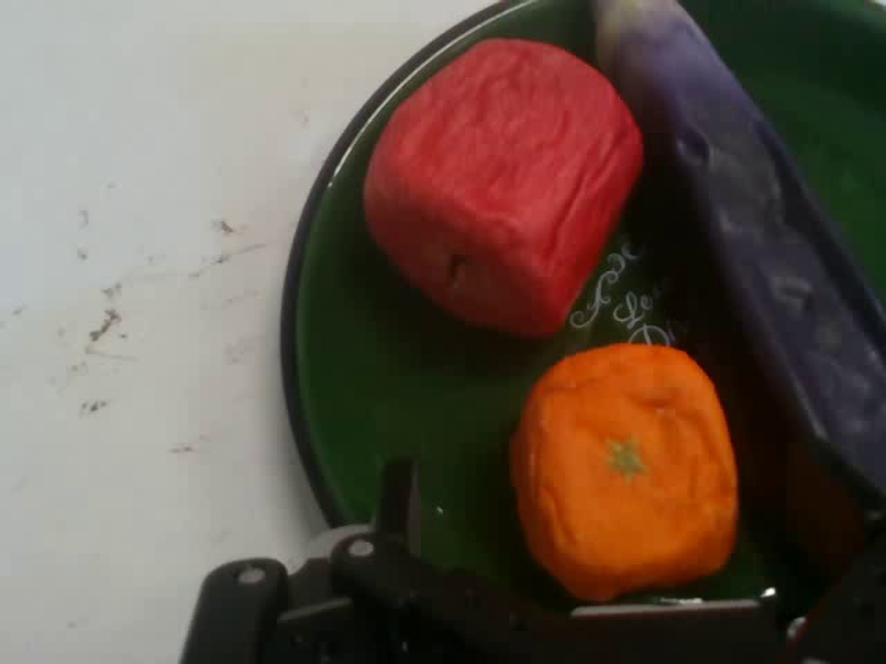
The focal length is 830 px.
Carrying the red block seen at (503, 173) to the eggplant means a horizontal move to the right in the frame.
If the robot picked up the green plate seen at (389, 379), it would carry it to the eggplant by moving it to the right in the frame.
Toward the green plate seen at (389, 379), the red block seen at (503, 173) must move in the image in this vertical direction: down.
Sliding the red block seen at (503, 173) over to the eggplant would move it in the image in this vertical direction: down.
